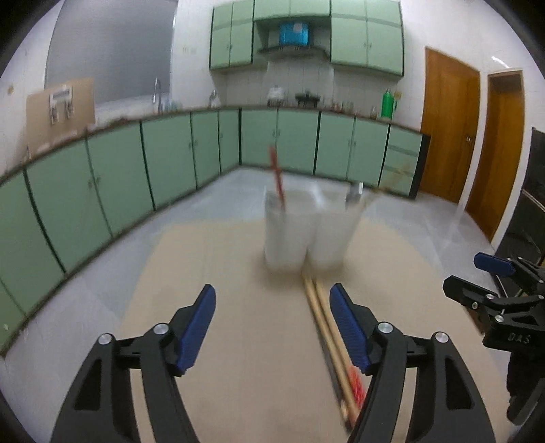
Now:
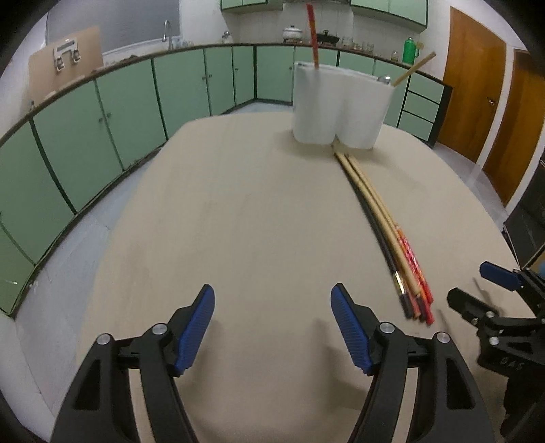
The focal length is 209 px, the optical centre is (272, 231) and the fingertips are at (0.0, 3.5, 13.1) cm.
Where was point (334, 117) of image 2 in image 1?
[304, 240]
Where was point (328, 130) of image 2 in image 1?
[298, 254]
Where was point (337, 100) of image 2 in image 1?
[306, 229]
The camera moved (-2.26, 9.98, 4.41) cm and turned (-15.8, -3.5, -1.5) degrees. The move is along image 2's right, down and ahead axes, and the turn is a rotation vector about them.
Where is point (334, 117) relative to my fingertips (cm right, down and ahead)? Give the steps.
In image 1: (304, 240)
Lens distortion: too large to triangulate
Depth by eye ≈ 26.2 cm
Right of the camera ≈ 9.0 cm
Down from the camera ≈ -16.7 cm
Offset = (right, down, depth) - fingertips = (9.0, -16.7, 26.2) - (0.0, 3.5, 13.1) = (9.0, -20.2, 13.1) cm
Between the fingers? no
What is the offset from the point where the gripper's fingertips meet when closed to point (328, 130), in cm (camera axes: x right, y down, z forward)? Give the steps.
In image 1: (298, 254)
Lens distortion: too large to triangulate
Depth by eye ≈ 27.9 cm
Right of the camera ≈ 8.4 cm
Down from the camera ≈ -15.3 cm
Offset = (right, down, depth) - fingertips = (8.4, -15.3, 27.9) - (0.0, 3.5, 13.1) = (8.4, -18.8, 14.8) cm
Between the fingers? no
